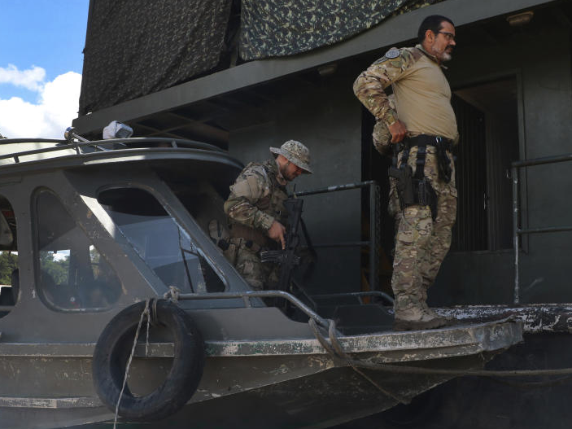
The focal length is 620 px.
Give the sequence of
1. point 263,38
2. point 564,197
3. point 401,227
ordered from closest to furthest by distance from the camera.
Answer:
1. point 401,227
2. point 564,197
3. point 263,38

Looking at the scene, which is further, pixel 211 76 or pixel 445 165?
pixel 211 76

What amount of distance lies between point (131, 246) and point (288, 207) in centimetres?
117

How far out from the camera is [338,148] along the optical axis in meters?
7.19

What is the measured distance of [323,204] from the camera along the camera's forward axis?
7.20 m

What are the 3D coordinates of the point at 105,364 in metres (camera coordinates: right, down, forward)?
(-1.05, 0.87, 3.68)

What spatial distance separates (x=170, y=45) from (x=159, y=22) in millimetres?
511

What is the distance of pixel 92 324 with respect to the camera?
4.08 m

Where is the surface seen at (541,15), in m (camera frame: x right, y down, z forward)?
(2.35, -1.82, 5.62)

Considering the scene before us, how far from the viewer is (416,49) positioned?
155 inches

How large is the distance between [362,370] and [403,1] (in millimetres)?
3840

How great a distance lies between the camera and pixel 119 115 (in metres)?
8.78

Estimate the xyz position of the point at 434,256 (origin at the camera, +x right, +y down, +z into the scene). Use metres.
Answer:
(0.95, 0.27, 3.96)

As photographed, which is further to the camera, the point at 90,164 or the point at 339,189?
the point at 339,189

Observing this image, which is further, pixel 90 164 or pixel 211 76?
pixel 211 76

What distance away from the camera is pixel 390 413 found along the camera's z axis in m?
4.83

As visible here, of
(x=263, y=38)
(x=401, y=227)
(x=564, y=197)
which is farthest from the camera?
(x=263, y=38)

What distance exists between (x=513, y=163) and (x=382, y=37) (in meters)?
2.21

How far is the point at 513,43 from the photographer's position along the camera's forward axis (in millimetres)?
5988

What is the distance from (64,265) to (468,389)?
2.99 metres

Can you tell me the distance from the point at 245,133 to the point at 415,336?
227 inches

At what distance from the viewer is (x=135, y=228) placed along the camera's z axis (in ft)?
14.2

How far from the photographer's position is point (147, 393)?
3828 millimetres
